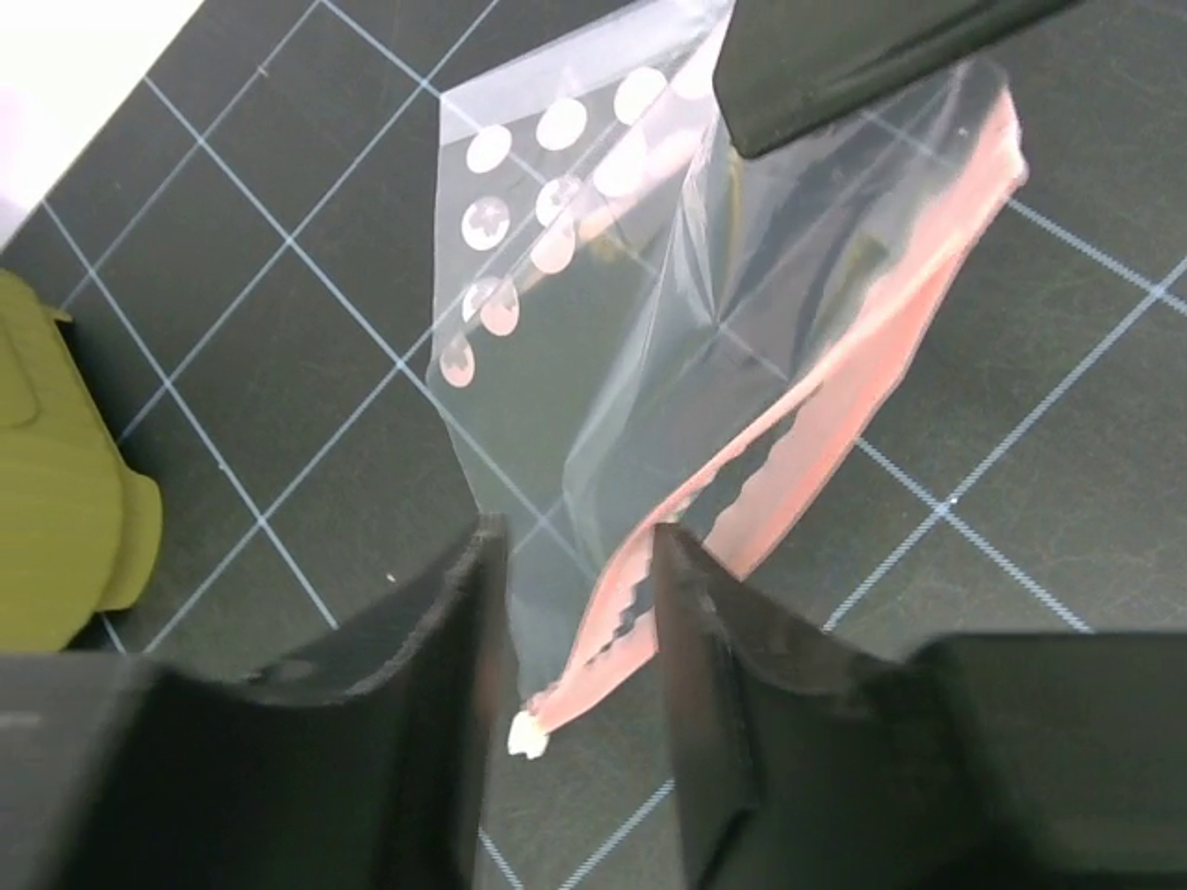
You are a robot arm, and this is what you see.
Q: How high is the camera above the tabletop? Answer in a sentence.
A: The camera is 281mm above the tabletop.
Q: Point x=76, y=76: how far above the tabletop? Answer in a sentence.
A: Relative to the tabletop, the height of point x=76, y=76 is 16mm.
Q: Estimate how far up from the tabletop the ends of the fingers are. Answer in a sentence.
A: The fingertips are 141mm off the tabletop.
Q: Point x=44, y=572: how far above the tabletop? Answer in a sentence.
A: Point x=44, y=572 is 62mm above the tabletop.
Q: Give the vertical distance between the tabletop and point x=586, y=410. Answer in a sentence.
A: Measured up from the tabletop, point x=586, y=410 is at 0mm.
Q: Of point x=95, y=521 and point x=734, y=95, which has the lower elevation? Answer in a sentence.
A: Of point x=95, y=521 and point x=734, y=95, point x=95, y=521 is lower.
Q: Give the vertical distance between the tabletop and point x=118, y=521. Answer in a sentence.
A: Measured up from the tabletop, point x=118, y=521 is at 32mm.
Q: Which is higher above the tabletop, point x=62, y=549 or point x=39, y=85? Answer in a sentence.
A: The one that's higher is point x=62, y=549.
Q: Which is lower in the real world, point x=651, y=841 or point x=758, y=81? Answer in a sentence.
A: Of point x=651, y=841 and point x=758, y=81, point x=651, y=841 is lower.
